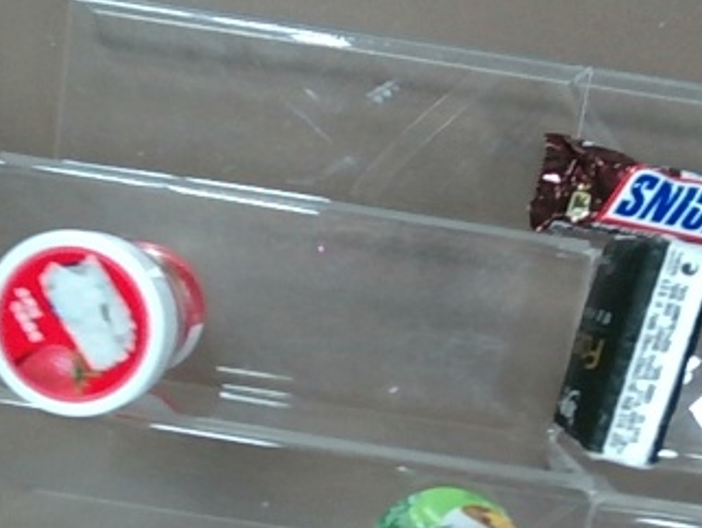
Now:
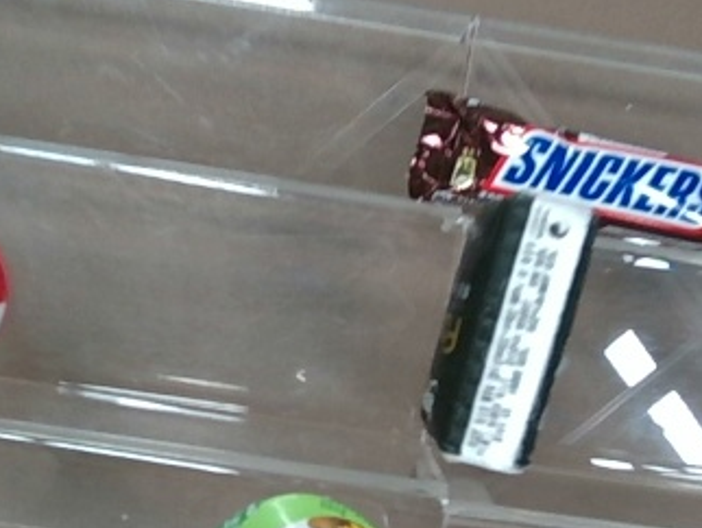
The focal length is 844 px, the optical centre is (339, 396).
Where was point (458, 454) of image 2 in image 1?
[601, 453]
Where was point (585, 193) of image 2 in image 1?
[687, 224]
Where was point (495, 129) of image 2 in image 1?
[608, 168]
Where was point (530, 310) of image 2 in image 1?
[664, 335]
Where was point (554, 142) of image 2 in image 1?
[661, 180]
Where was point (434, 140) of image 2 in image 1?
[554, 177]
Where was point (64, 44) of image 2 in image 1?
[220, 89]
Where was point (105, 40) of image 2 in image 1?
[256, 85]
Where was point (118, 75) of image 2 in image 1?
[267, 116]
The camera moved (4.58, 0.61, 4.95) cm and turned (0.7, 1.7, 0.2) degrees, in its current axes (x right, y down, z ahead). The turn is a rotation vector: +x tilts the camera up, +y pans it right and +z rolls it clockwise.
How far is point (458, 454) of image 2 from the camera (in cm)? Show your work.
Match in image 1: (601, 453)
Lens distortion: small
With the camera's turn undone = (601, 453) rotated by (-0.7, -1.7, -0.2) degrees = (574, 462)
Disparity in x = 574 - 458 = 116 px
Pixels from centre = 574 - 339 = 235 px
Depth = (focal length · move right - pixels from centre · move ahead) / disparity = (844 · 4.58 - 235 · 4.95) / 116 = (3865.52 - 1163.25) / 116 = 2702.27 / 116 = 23.3 cm
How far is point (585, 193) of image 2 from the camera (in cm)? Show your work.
Match in image 1: (687, 224)
Lens distortion: small
With the camera's turn undone = (687, 224) rotated by (-0.7, -1.7, -0.2) degrees = (657, 235)
Disparity in x = 657 - 585 = 72 px
Pixels from centre = 657 - 339 = 318 px
Depth = (focal length · move right - pixels from centre · move ahead) / disparity = (844 · 4.58 - 318 · 4.95) / 72 = (3865.52 - 1574.1) / 72 = 2291.42 / 72 = 31.8 cm
